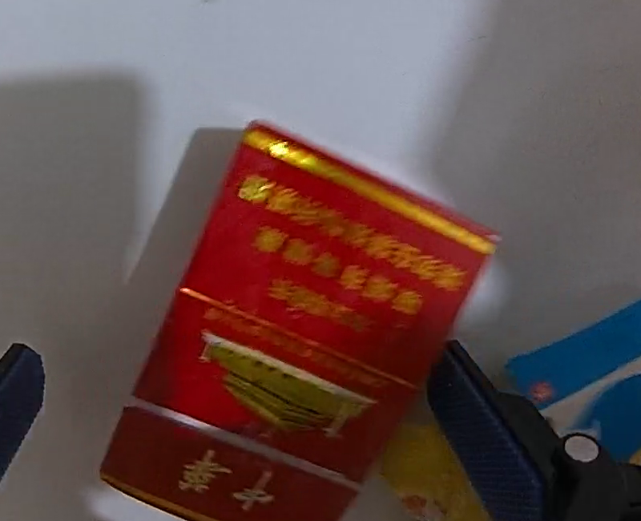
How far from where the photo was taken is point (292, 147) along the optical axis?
88 millimetres

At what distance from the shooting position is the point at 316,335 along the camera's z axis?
94mm

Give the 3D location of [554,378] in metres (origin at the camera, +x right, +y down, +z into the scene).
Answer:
(0.060, 0.030, 0.112)

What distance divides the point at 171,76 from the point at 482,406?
3.87 inches

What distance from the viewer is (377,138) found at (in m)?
0.111

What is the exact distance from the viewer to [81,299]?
0.110 metres

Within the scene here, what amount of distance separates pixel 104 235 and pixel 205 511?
0.227 feet

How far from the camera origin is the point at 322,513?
10.2 centimetres

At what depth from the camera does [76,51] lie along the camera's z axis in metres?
0.100

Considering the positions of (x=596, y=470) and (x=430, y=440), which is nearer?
(x=596, y=470)

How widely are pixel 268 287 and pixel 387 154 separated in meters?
0.044

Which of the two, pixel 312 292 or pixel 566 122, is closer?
pixel 312 292

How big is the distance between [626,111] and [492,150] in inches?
1.96

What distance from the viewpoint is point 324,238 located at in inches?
3.57

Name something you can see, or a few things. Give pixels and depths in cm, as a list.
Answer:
- red cigarette pack (294, 336): 9.4 cm

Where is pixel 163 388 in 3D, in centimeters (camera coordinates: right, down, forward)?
(-3.1, 2.6, 9.3)

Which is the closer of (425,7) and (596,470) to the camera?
(596,470)

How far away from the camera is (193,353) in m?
0.092
